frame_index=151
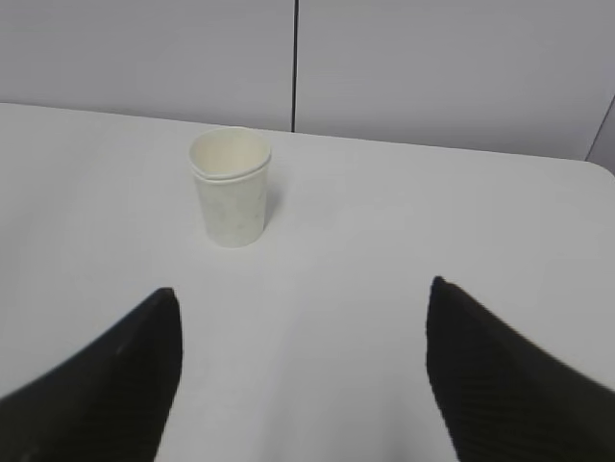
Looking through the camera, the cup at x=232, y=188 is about 376 mm away.
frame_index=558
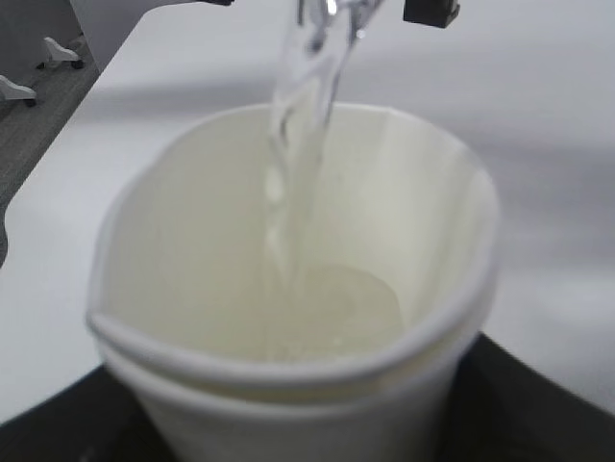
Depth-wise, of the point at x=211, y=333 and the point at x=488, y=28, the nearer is the point at x=211, y=333.
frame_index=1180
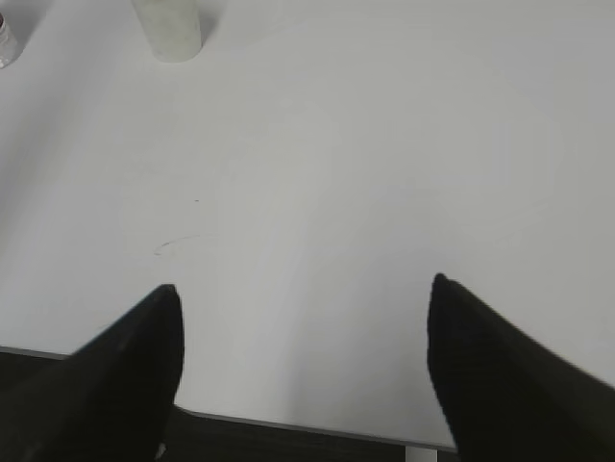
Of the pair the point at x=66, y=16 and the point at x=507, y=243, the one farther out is the point at x=66, y=16.
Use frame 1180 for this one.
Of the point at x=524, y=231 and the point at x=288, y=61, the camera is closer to the point at x=524, y=231.
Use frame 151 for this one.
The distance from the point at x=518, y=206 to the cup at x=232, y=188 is 302 mm.
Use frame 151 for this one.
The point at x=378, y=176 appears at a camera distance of 526 mm.
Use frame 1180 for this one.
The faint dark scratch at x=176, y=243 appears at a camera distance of 378 mm.
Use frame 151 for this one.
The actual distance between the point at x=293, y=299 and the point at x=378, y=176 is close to 202 mm.
